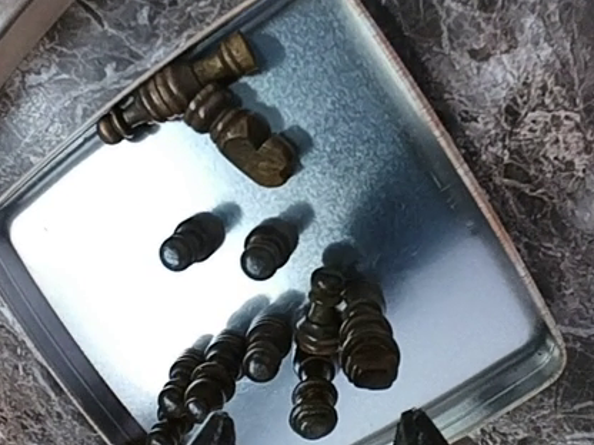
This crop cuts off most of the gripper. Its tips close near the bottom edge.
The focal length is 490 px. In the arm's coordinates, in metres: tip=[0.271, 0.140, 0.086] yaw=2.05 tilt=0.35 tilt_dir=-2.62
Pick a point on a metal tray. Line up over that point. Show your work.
Metal tray: pixel (66, 246)
Going straight down, the gripper lands at: (320, 336)
Gap right in the image ≈ -0.095 m
Gap up in the image ≈ 0.023 m
Image right, in the arm's axes = (cos(yaw), sin(yaw)) = (cos(2.05), sin(2.05)) = (-0.461, 0.887)
Image up, in the arm's axes = (-sin(yaw), cos(yaw)) = (-0.887, -0.461)
Move = gap right * image right + gap up * image up = -0.095 * (-0.461, 0.887) + 0.023 * (-0.887, -0.461) = (0.023, -0.095) m
New position = tip + move = (0.271, 0.140) + (0.023, -0.095) = (0.294, 0.045) m
Distance to move = sqrt(0.023^2 + (-0.095)^2) = 0.098 m
Lined up before the move (within 0.02 m)? 0.098 >= 0.02, so no
